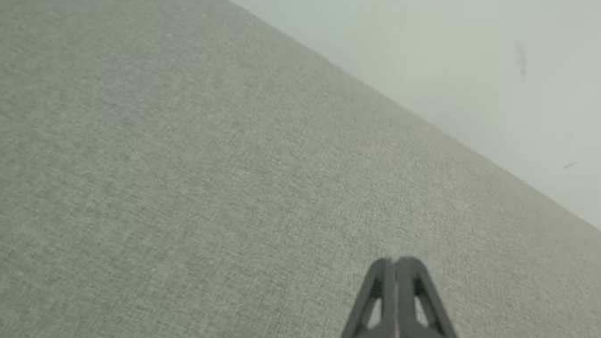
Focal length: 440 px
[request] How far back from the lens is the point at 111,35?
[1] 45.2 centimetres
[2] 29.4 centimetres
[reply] 2
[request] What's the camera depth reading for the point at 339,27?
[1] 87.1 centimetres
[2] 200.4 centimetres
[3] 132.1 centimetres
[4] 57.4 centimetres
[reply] 4
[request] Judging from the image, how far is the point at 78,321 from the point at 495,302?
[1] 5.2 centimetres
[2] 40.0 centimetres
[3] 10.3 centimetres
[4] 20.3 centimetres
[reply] 4
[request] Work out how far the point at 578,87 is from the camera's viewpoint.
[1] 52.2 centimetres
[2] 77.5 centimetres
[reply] 1
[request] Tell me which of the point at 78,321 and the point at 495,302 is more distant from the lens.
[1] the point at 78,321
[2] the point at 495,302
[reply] 2
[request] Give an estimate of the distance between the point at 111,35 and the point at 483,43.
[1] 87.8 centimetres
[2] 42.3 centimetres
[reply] 2
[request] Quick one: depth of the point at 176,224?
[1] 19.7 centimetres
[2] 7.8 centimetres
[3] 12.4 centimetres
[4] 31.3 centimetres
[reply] 1
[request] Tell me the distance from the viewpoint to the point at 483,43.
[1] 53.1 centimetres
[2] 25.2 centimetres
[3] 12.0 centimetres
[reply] 1
